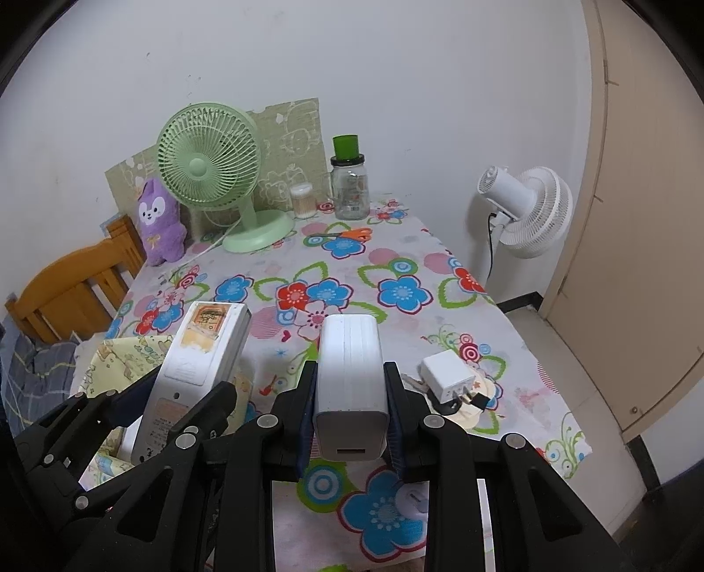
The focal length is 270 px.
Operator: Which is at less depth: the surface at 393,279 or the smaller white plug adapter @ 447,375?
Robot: The smaller white plug adapter @ 447,375
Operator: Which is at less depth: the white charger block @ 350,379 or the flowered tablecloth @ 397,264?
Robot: The white charger block
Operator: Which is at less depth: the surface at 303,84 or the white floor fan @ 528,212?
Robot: The surface at 303,84
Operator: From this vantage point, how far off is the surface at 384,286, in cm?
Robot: 41.1 cm
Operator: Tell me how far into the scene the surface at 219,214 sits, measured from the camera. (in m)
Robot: 0.629 m
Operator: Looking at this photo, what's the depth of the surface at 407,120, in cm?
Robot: 57.6 cm
